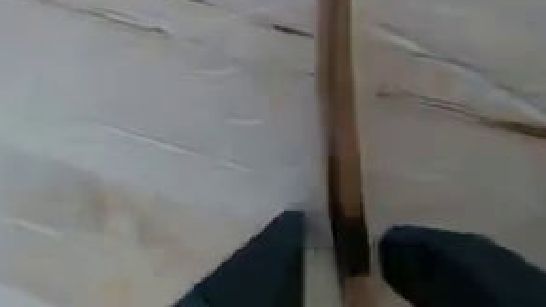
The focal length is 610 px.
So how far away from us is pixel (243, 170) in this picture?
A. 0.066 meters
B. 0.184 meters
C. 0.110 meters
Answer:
C
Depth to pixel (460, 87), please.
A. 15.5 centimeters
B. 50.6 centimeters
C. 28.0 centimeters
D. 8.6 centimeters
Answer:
D
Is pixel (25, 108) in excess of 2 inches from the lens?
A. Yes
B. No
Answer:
A
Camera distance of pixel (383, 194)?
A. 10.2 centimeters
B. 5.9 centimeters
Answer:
A
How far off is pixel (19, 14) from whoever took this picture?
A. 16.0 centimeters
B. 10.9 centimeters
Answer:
B
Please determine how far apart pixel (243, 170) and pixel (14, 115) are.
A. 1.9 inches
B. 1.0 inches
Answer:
A
